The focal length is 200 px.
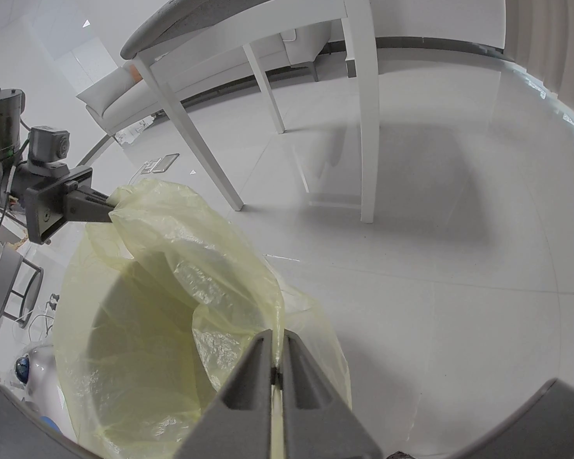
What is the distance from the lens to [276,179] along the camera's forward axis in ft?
1.86

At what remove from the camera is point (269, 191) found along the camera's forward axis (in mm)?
544

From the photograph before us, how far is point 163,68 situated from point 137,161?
3.961 feet

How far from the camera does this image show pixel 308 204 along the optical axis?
478 mm

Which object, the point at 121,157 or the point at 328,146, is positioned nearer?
the point at 328,146

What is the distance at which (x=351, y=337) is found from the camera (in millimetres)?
297

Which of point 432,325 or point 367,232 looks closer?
point 432,325

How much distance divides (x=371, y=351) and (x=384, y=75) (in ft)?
3.80

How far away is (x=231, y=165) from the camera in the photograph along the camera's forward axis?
2.246ft

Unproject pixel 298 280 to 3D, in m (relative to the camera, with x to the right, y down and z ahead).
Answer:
(0.022, 0.096, 0.380)

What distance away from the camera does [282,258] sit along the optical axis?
416 millimetres

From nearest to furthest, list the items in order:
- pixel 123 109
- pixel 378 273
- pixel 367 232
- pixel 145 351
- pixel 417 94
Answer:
pixel 145 351
pixel 378 273
pixel 367 232
pixel 417 94
pixel 123 109

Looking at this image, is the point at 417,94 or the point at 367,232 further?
the point at 417,94

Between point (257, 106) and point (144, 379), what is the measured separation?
3.750 feet

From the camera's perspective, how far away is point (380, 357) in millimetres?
266

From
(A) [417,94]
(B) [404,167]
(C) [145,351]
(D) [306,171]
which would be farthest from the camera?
(A) [417,94]

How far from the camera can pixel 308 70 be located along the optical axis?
112.1cm

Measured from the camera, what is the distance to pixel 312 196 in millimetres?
488

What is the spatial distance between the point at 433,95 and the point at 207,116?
1.24 meters

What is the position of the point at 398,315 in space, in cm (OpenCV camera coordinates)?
(18.4, 13.9, 29.3)

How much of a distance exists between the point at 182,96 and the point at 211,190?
3.657 ft

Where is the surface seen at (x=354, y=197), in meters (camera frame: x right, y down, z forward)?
(0.155, -0.073, 0.452)

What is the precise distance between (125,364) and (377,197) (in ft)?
1.68
